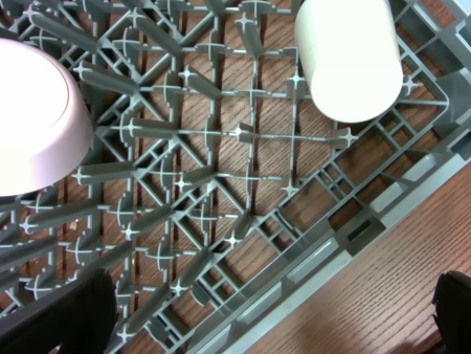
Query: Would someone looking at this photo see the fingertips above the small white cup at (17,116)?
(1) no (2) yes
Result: (1) no
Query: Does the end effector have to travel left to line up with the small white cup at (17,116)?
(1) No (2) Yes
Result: (2) Yes
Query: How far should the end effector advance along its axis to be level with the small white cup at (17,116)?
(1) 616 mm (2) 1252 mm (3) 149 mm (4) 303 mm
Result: (3) 149 mm
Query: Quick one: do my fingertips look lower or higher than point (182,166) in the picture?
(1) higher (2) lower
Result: (2) lower
